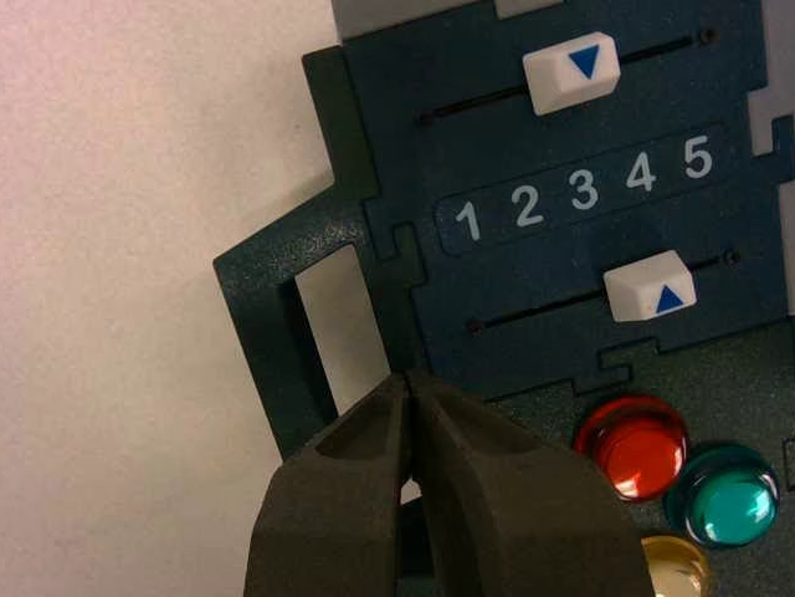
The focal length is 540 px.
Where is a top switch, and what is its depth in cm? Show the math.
Location: (572, 69)
Edge pixels: (563, 42), (583, 102)
Apparent span = √((583 − 563)² + (102 − 42)²) = 63 px
Actual span ≈ 1.4 cm
Distance = focal length × actual span / apparent span = 540 × 1.4 / 63 = 12.0 cm
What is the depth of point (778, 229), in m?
0.14
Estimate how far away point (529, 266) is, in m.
0.14
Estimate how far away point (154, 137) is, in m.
0.21
